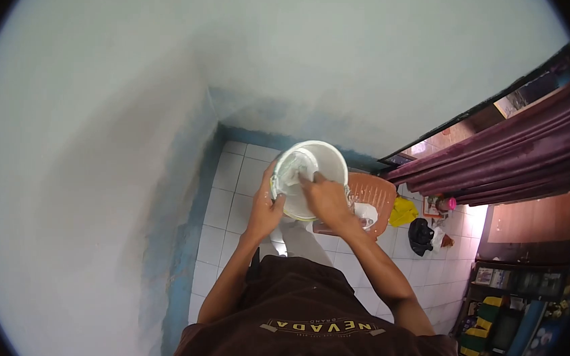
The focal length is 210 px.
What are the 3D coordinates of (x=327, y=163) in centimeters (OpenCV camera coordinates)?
(10.9, -3.7, 51.8)

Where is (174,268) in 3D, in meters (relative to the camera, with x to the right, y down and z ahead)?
(-0.580, 0.477, 0.900)

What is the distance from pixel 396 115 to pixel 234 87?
75.9cm

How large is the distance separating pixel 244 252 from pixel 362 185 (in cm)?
99.7

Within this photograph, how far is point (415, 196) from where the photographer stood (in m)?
1.68

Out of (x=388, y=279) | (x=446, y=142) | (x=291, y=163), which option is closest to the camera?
(x=388, y=279)

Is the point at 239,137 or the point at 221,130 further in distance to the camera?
the point at 239,137

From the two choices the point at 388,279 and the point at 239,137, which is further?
the point at 239,137

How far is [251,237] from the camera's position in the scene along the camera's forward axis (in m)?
0.40

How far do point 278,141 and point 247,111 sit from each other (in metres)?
0.44

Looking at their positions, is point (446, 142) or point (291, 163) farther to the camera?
point (446, 142)

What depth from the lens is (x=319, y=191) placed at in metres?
0.41

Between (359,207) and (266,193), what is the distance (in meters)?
0.93

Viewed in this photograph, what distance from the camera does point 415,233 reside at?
1.53 meters

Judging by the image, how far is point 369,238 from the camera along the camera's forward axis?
387 millimetres

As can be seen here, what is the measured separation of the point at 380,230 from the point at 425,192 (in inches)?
30.59

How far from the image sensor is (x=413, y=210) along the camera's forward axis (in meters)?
1.46

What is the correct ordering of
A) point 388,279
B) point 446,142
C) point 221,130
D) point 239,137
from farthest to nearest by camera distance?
point 446,142, point 239,137, point 221,130, point 388,279

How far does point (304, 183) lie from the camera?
18.00 inches

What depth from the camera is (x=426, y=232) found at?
1.53 metres

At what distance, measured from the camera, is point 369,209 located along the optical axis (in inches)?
46.47

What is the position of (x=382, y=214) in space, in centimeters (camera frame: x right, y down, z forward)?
(62.4, 23.5, 120.9)

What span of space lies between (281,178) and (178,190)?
585mm
